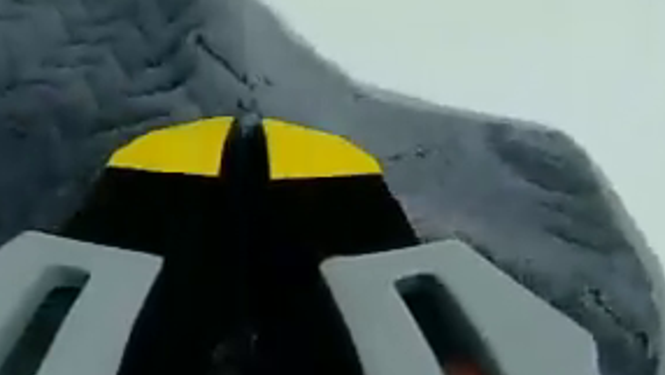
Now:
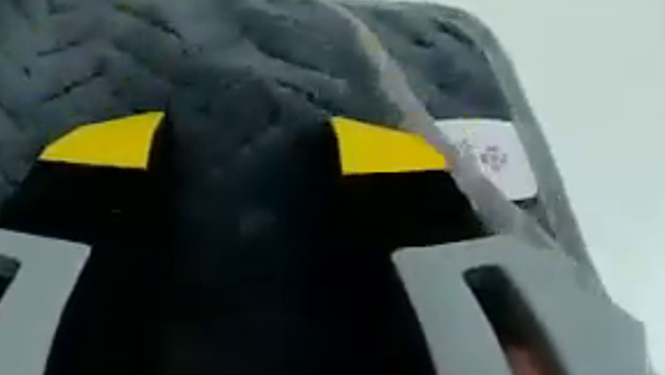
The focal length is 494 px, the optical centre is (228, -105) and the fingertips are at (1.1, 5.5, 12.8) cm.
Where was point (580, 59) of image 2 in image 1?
[652, 159]
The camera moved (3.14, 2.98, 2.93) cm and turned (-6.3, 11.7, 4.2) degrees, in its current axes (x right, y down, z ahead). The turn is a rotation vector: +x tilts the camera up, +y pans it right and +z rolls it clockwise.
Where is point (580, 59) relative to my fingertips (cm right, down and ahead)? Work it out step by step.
Match in image 1: (652, 159)
Lens distortion: too large to triangulate
Depth by eye: about 17.0 cm
Right of the camera: about 15.7 cm
Down from the camera: about 7.3 cm
From the fingertips = (right, down, depth) - fingertips = (15.7, 7.3, 17.0) - (1.1, 5.5, 12.8) = (14.6, 1.8, 4.2) cm
Between the fingers? no
